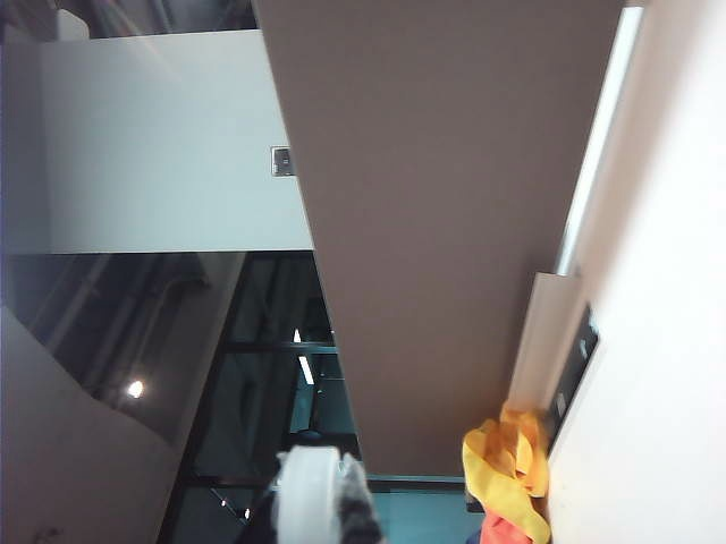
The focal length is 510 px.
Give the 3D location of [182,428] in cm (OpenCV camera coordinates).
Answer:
(-133.6, 113.2, 369.4)

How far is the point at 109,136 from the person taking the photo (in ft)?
7.52

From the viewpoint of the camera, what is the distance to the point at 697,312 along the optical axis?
0.38 metres

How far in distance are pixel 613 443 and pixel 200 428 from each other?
366.6 cm

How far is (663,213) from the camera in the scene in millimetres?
428

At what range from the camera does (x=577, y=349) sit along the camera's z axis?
0.67 meters

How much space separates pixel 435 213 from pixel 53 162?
2313mm

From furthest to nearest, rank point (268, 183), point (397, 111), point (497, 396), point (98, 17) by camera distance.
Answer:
point (98, 17), point (268, 183), point (497, 396), point (397, 111)

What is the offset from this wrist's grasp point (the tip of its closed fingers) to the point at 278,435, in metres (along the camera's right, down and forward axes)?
(-0.950, 1.707, 5.350)

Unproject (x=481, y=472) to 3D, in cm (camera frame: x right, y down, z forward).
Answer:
(19.4, 35.1, 89.9)

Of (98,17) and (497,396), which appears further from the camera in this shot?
(98,17)

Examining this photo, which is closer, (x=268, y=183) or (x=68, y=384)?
(x=268, y=183)

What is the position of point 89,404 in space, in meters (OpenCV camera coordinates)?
(-1.483, 0.708, 2.743)

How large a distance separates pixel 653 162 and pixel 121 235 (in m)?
2.43

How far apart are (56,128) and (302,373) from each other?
13.701 ft

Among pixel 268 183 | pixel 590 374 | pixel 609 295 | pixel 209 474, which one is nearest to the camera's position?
pixel 609 295

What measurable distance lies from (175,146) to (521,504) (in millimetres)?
2045

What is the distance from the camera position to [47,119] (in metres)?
2.28

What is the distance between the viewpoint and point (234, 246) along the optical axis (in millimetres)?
2420

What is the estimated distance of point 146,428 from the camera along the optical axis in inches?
126.31

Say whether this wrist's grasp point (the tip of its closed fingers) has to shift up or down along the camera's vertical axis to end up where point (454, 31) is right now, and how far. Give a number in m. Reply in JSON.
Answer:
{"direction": "up", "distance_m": 0.248}

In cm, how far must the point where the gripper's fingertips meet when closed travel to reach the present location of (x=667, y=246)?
41.6

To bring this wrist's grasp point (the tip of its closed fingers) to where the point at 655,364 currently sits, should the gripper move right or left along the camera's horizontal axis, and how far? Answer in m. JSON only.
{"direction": "right", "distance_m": 0.256}

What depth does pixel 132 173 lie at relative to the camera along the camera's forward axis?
2333mm

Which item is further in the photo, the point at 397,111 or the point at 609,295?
the point at 609,295

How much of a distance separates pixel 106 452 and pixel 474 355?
2695mm

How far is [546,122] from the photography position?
0.52m
